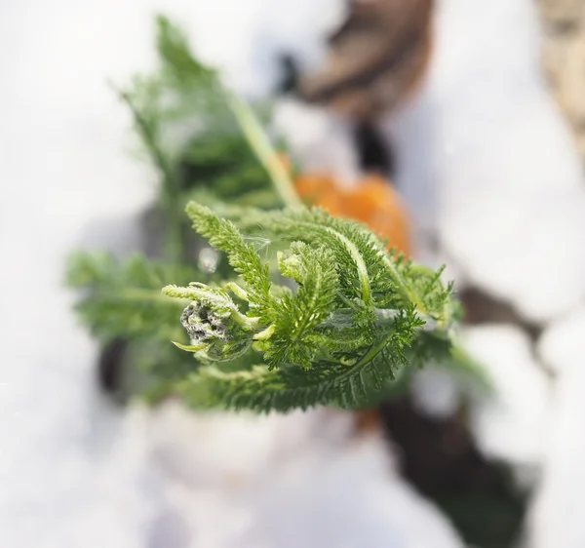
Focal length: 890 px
How much distance separates the camera from the plant stem located at (x=263, y=150)?
Answer: About 20.4 cm from the camera.
How wide does the hand have to open to take the green stem located at (x=167, y=181)?
Answer: That'd be about 0.3 cm.
So how far away from us is the green stem located at (x=167, y=181) in this picture?
Answer: I'd say 19.7 cm.
